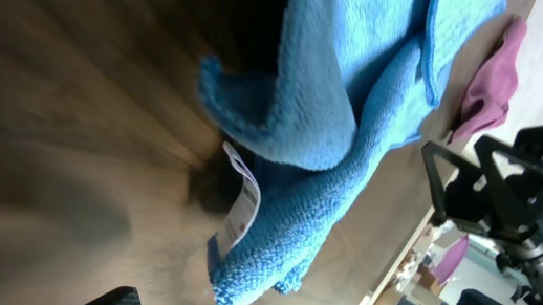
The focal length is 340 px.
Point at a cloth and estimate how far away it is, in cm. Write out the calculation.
Location: (493, 86)
Edge pixels: (476, 131), (517, 16)
Size in pixels = √((517 − 476)² + (131 − 16)²) = 122 px
Physical size ≈ 18.2 cm
Depth = focal length × physical size / size in pixels = 340 × 18.2 / 122 = 50.7 cm
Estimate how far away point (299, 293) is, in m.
0.35
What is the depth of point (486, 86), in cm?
52.8
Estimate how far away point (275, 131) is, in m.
0.07
